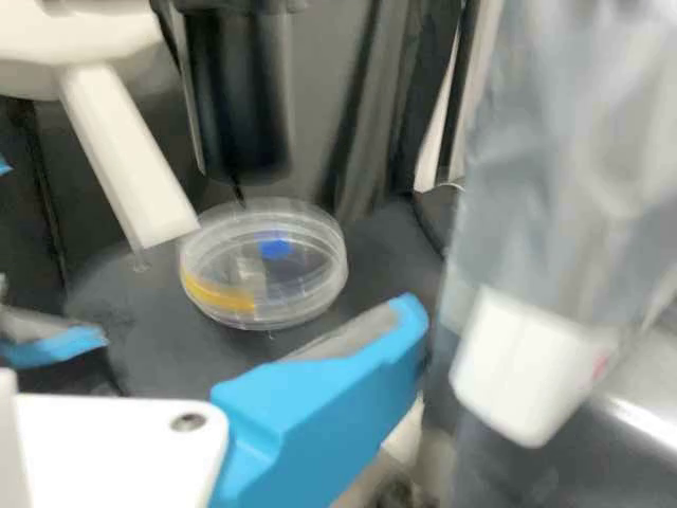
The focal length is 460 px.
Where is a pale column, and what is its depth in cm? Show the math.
Position in the image: (128, 159)
Edges: (81, 66), (168, 241)
Apparent size = √((168 − 81)² + (241 − 66)²) = 195 px
Actual size ≈ 14.2 cm
Depth = focal length × actual size ÷ apparent size = 460 × 14.2 ÷ 195 = 33.5 cm
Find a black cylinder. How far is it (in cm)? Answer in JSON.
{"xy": [235, 101], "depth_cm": 19.3}
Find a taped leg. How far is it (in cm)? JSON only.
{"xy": [566, 180], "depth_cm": 7.9}
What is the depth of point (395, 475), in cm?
19.8
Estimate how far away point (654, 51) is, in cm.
7.0
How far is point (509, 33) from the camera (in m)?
0.09
